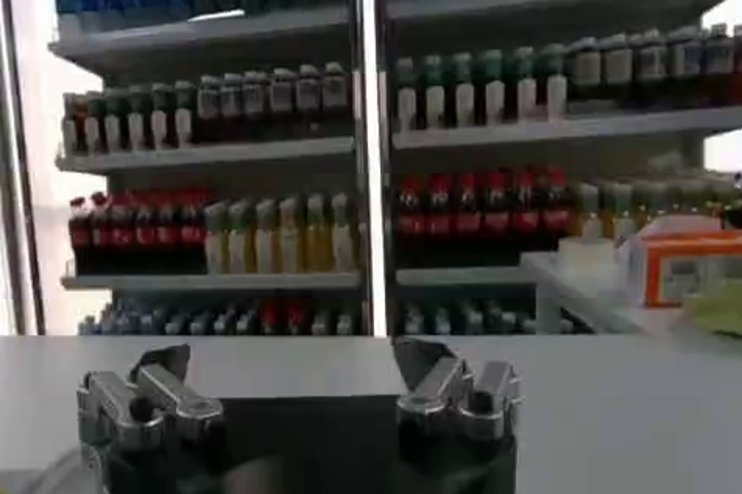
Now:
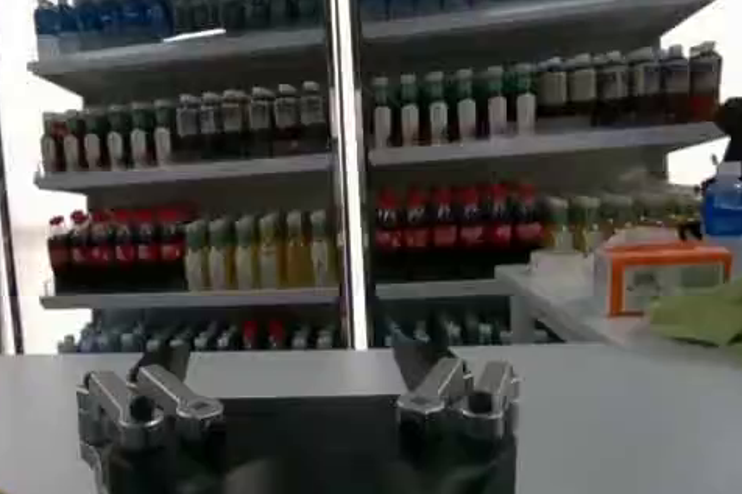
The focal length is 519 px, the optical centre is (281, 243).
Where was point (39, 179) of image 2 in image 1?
[60, 161]
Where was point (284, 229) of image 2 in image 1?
[305, 213]
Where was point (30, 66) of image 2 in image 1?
[51, 46]
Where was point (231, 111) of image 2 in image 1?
[252, 93]
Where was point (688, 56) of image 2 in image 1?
[732, 35]
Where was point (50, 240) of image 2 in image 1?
[71, 222]
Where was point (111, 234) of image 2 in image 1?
[131, 216]
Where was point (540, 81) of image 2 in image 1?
[572, 62]
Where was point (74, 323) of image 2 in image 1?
[95, 303]
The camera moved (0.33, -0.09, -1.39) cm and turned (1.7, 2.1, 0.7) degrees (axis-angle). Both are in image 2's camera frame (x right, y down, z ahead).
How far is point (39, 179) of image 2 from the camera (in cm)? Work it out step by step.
In image 1: (60, 161)
Lens distortion: small
With the camera's turn undone = (60, 161) rotated by (-1.7, -2.1, -0.7) degrees = (37, 178)
Parallax in x = 37 - 39 = -2 px, too small to triangulate
Depth by eye ≈ 154.0 cm
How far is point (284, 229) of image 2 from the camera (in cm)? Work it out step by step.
In image 1: (305, 213)
Lens distortion: small
With the camera's turn undone = (305, 213) rotated by (-1.7, -2.1, -0.7) degrees = (286, 228)
Parallax in x = 286 - 284 = 2 px, too small to triangulate
Depth by eye ≈ 146.4 cm
